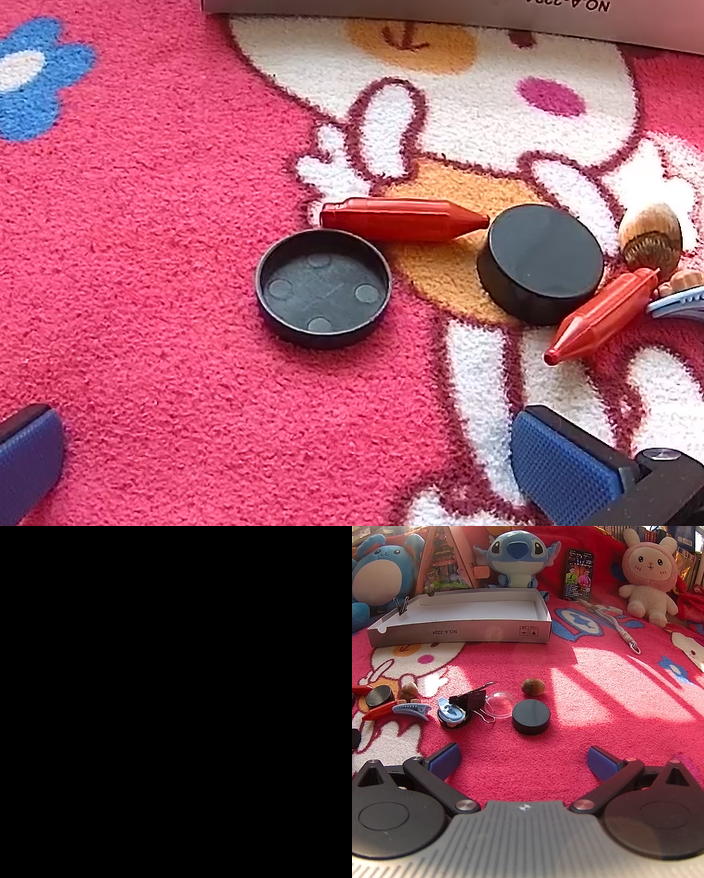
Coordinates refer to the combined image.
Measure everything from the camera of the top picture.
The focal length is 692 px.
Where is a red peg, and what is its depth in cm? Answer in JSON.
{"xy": [403, 220], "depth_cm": 17.8}
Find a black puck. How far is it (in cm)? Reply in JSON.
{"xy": [544, 263], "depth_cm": 16.7}
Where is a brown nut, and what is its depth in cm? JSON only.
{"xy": [649, 234], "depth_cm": 17.1}
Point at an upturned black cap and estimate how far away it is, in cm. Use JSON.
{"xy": [324, 287], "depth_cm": 16.9}
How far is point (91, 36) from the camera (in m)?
0.252
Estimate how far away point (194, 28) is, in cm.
25.7
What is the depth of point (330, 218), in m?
0.180
